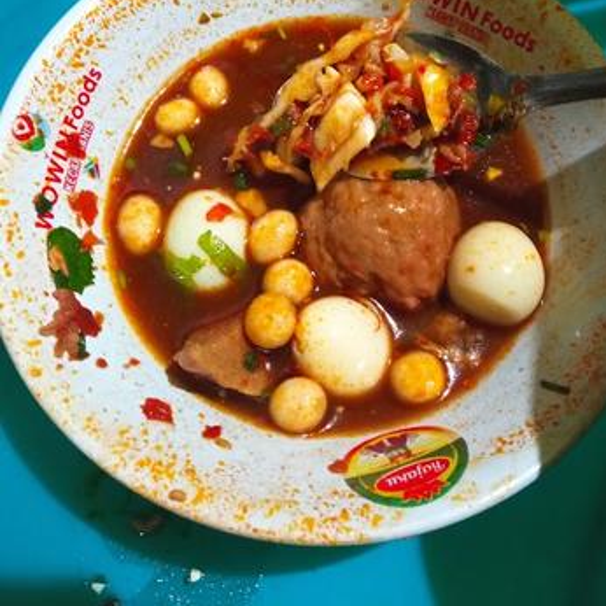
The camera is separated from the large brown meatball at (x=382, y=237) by 39.3 centimetres.
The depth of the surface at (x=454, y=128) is 40.0 centimetres.
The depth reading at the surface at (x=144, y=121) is 42.5 centimetres.
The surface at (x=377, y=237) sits 39.3 centimetres from the camera.
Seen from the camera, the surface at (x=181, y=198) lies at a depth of 41.5 centimetres.
